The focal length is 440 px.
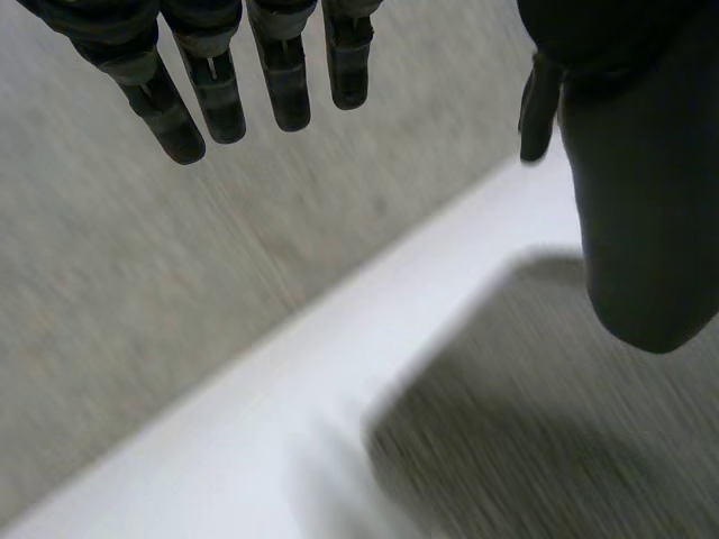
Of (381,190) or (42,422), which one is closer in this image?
(42,422)

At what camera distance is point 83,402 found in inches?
22.34

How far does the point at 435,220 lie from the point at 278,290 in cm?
28.6

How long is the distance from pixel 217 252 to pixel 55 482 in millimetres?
357

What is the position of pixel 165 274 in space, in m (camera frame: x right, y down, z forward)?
(-0.267, 0.002, 0.602)

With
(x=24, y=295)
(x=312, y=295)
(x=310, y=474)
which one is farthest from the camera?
(x=312, y=295)

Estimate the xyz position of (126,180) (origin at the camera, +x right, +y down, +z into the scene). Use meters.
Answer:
(-0.309, -0.123, 0.578)

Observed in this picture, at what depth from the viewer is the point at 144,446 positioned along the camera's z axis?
1.758 feet

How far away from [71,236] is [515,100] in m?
0.78

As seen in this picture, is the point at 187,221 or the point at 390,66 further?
the point at 390,66

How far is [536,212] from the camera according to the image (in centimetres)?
53.5

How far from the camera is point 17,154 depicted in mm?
529

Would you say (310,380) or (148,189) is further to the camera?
(148,189)

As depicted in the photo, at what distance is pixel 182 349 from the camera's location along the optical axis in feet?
2.02

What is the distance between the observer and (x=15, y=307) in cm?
53.4

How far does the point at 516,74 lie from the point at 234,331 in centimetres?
69.8

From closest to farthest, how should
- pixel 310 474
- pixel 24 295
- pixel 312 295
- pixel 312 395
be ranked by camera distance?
pixel 310 474 < pixel 312 395 < pixel 24 295 < pixel 312 295

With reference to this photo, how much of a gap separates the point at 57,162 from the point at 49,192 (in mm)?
39

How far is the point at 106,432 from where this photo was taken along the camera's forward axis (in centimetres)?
57.9

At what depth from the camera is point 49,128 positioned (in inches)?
21.32

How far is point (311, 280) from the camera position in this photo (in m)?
0.69

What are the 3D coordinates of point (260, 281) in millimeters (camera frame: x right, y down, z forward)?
(-149, 12, 655)

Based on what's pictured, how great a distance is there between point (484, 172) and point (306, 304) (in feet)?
1.36
